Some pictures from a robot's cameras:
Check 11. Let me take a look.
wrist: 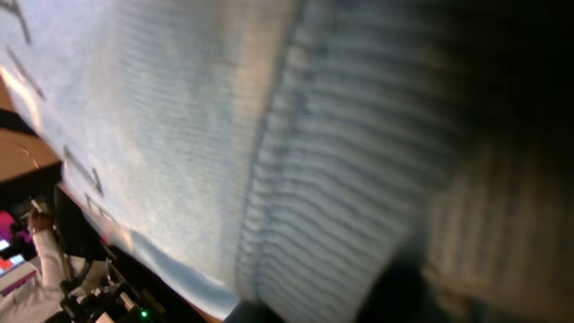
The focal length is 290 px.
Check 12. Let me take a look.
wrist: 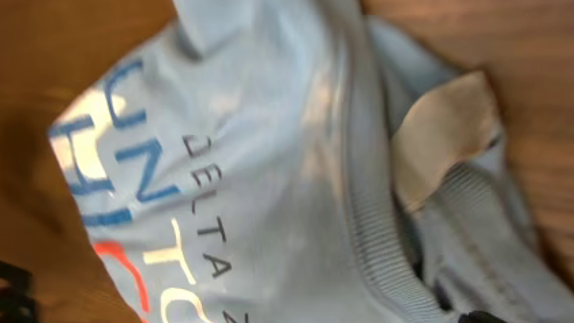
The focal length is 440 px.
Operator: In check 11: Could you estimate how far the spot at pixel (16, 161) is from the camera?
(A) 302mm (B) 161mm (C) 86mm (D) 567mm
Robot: B
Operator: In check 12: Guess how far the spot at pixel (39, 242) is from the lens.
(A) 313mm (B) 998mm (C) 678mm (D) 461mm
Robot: A
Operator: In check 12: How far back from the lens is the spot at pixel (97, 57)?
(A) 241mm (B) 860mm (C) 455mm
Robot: A
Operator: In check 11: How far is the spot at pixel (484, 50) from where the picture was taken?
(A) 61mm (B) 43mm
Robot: B
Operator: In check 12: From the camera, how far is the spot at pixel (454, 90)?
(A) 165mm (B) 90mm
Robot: A
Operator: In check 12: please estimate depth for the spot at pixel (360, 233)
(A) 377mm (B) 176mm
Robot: B
